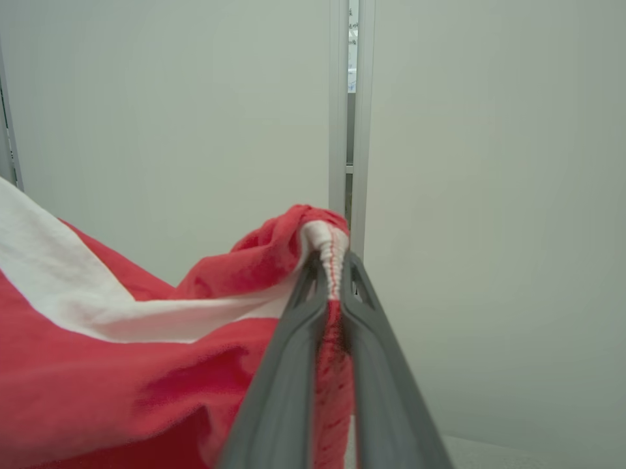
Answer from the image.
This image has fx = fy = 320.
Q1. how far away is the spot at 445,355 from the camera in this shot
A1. about 71.5 centimeters

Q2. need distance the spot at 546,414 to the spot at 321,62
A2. about 87.5 centimeters

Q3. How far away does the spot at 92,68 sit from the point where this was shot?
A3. about 77.8 centimeters

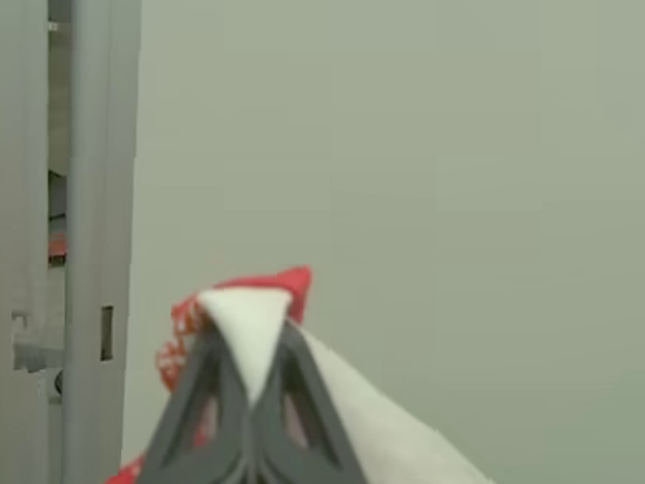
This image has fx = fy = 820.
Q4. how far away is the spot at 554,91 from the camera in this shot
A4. about 67.1 centimeters

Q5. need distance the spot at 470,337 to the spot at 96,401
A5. about 31.7 centimeters

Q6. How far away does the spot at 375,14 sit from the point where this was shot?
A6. about 55.8 centimeters

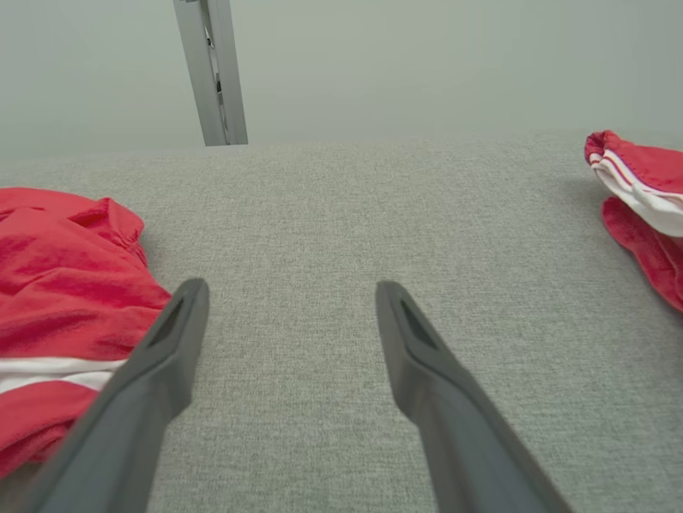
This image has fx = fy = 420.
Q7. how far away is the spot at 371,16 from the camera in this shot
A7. about 61.8 centimeters

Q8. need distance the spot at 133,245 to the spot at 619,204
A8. about 29.1 centimeters

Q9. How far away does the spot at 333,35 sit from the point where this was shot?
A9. about 62.8 centimeters

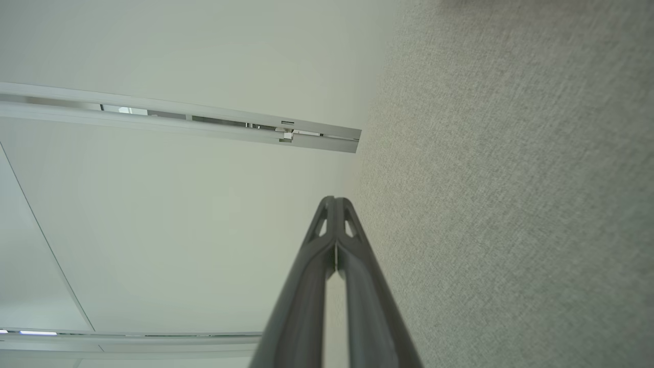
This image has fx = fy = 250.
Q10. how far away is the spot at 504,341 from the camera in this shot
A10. about 13.7 centimeters

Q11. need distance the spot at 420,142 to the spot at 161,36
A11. about 53.6 centimeters

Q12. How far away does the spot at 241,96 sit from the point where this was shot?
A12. about 55.9 centimeters

